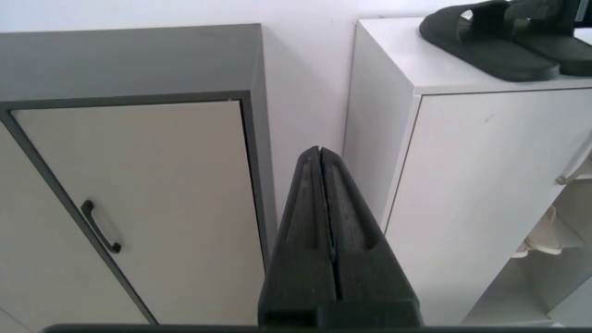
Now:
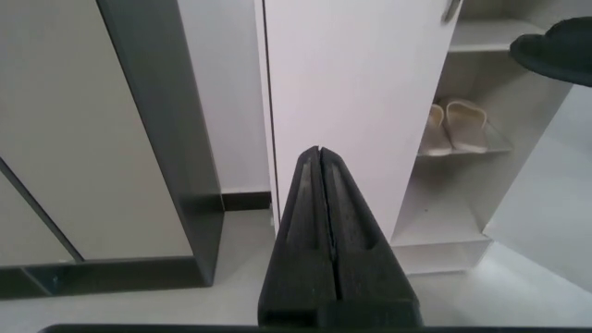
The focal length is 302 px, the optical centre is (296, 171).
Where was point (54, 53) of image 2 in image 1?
[201, 209]
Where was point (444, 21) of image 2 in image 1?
[556, 184]
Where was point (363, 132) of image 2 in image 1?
[459, 255]
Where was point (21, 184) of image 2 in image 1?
[142, 292]
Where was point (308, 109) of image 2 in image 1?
[416, 241]
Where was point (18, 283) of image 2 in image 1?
out of view
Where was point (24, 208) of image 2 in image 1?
[138, 308]
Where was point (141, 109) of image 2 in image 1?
[265, 243]
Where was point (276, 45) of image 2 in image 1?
[401, 203]
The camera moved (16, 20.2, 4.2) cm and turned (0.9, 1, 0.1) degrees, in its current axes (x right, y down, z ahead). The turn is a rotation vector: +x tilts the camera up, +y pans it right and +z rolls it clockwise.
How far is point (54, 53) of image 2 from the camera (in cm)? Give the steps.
Match in image 1: (201, 209)
Lens distortion: small
With the camera's turn undone = (201, 209) rotated by (-0.9, -1, -0.1) degrees = (195, 214)
Disparity in y = 214 − 53 = 161 px
Pixels from centre = 214 − 171 = 43 px
Depth = (focal length × move down − pixels from centre × move ahead) ÷ disparity = (302 × 20.2 − 43 × 4.2) ÷ 161 = (6100.4 − 180.6) ÷ 161 = 5919.8 ÷ 161 = 36.8 cm
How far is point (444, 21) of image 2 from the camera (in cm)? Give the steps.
Match in image 1: (556, 184)
Lens distortion: small
With the camera's turn undone = (556, 184) rotated by (-0.9, -1, -0.1) degrees = (547, 188)
Disparity in y = 188 − 21 = 167 px
Pixels from centre = 188 − 171 = 17 px
Depth = (focal length × move down − pixels from centre × move ahead) ÷ disparity = (302 × 20.2 − 17 × 4.2) ÷ 167 = (6100.4 − 71.4) ÷ 167 = 6029 ÷ 167 = 36.1 cm
